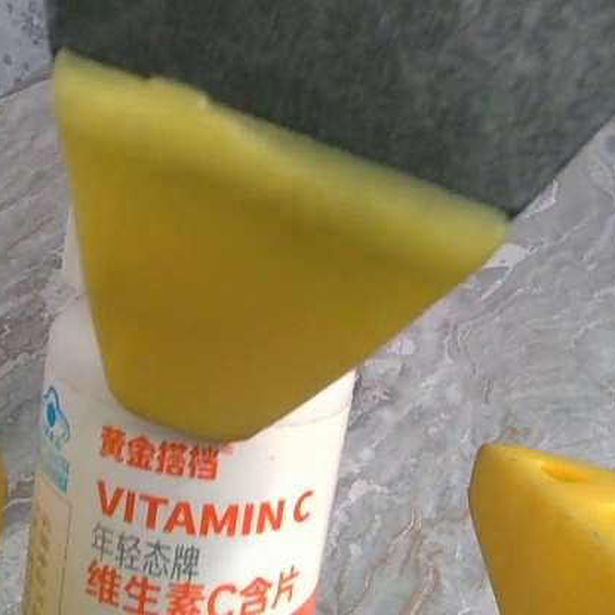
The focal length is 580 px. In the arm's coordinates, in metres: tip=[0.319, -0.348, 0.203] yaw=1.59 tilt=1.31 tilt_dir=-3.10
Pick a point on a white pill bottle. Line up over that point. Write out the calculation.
White pill bottle: pixel (156, 522)
Spot straight below the gripper: below the picture
Gap right in the picture ≈ -0.007 m
Gap up in the picture ≈ -0.018 m (measured in the arm's xy plane; from this camera angle, the point appears above the landing spot)
Picture right, in the arm's axes = (cos(yaw), sin(yaw)) = (cos(1.59), sin(1.59)) = (-0.019, 1.000)
Picture up, in the arm's axes = (-sin(yaw), cos(yaw)) = (-1.000, -0.019)
Move = gap right * picture right + gap up * picture up = -0.007 * (-0.019, 1.000) + (-0.018) * (-1.000, -0.019) = (0.018, -0.007) m
Goal = tip + move = (0.319, -0.348) + (0.018, -0.007) = (0.337, -0.355) m
Distance to move = sqrt(0.018^2 + (-0.007)^2) = 0.019 m
Already lined up (within 0.02 m)? 0.019 < 0.02, so yes
